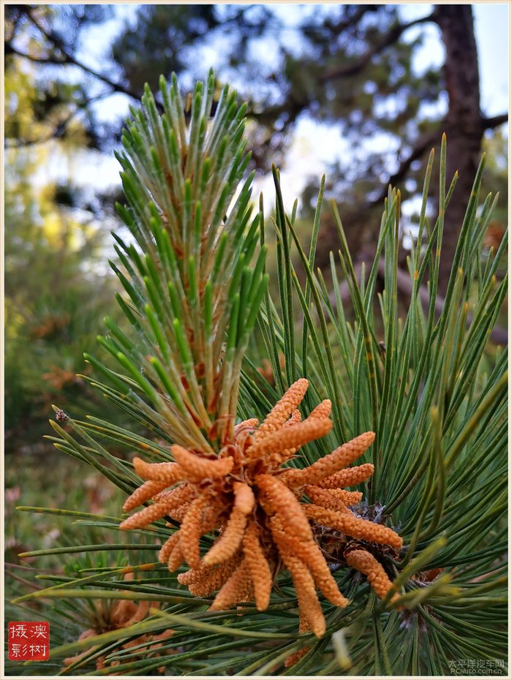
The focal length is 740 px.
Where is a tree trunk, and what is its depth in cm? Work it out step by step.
Pixel: (459, 121)
Edge pixels: (444, 292), (461, 4)
Size in pixels = sqrt((461 - 444)**2 + (292 - 4)**2) = 289 px
True size ~ 140.0 cm
Depth = focal length * true size / size in pixels = 740 * 140.0 / 289 = 358.5 cm
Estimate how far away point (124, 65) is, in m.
4.106
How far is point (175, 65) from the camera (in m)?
4.161
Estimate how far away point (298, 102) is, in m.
4.741
